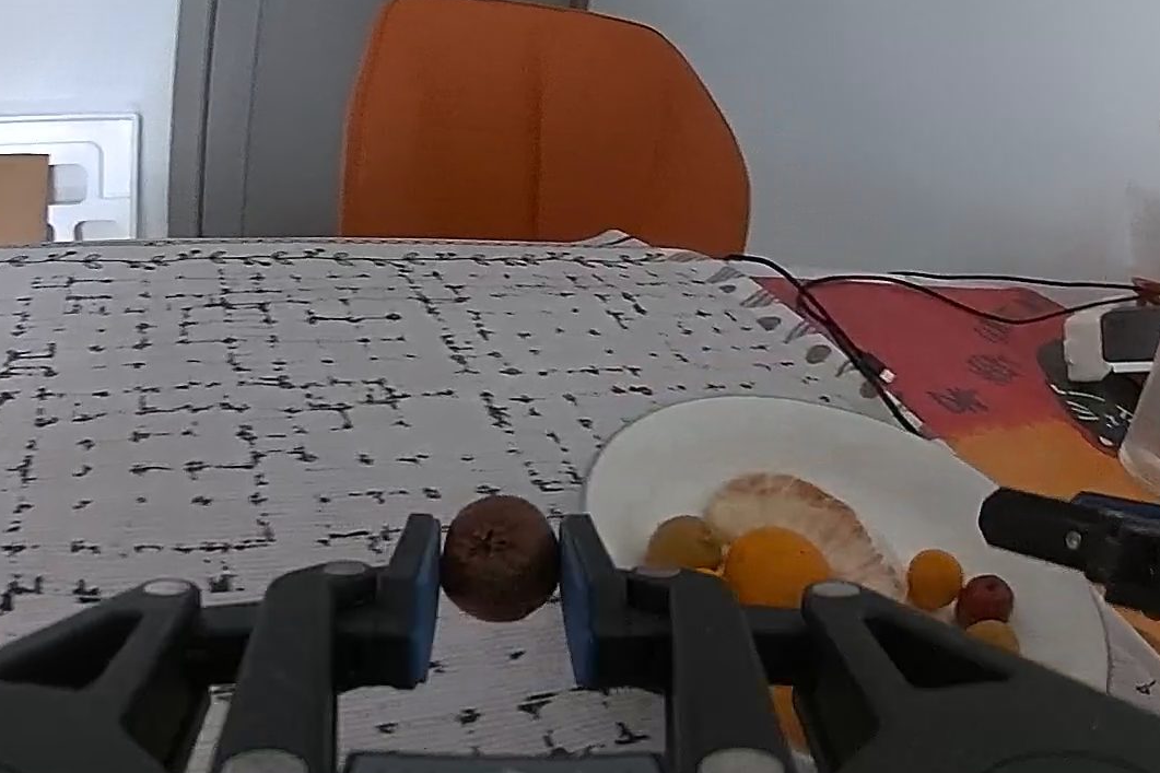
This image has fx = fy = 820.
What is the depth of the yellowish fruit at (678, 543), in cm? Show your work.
Physical size: about 2.7 cm
Opposite edges: (647, 543), (725, 543)
Size in the image = 725 - 647 = 78 px
Distance = focal length * physical size / size in the image = 820 * 2.7 / 78 = 28.4 cm
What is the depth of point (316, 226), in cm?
175.6
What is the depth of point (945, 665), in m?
0.076
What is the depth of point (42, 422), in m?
0.292
